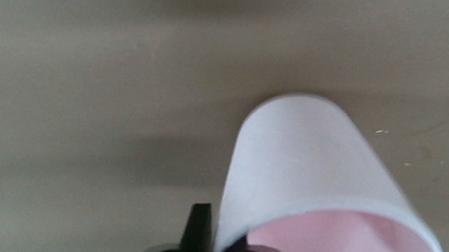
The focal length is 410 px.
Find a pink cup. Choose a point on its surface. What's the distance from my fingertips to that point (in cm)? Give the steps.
Where the fingertips would meet: pixel (218, 229), depth ≈ 16.4 cm
Pink cup: pixel (310, 194), depth ≈ 12.0 cm
Ahead = object depth − fingertip depth = 12.0 − 16.4 = -4.4 cm
Right of the fingertips ≈ 3.0 cm
Down from the fingertips ≈ -2.7 cm
Straight-line distance = √(ahead² + right² + down²) = √((-4.4)² + 3.0² + (-2.7)²) = 6.0 cm
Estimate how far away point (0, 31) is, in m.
0.181
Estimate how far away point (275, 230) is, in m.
0.190
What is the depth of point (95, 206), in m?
0.220
